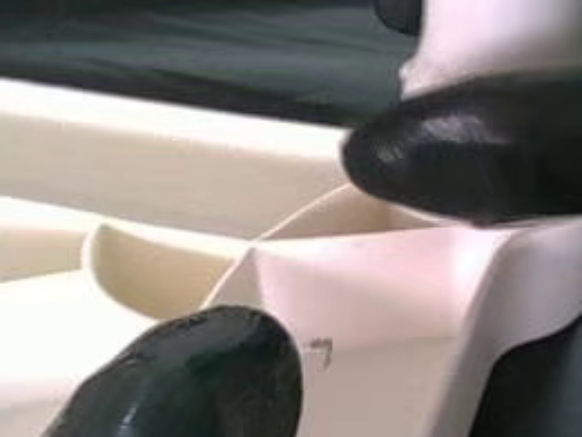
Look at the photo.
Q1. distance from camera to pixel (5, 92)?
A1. About 25.7 centimeters.

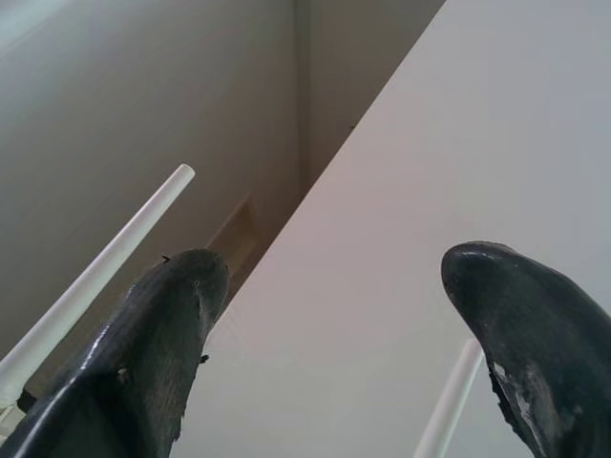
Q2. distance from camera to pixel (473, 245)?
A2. About 8.9 centimeters.

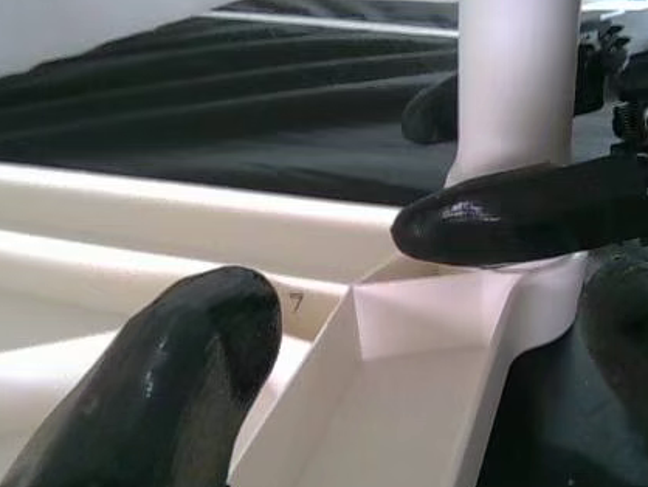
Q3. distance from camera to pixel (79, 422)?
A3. About 6.3 centimeters.

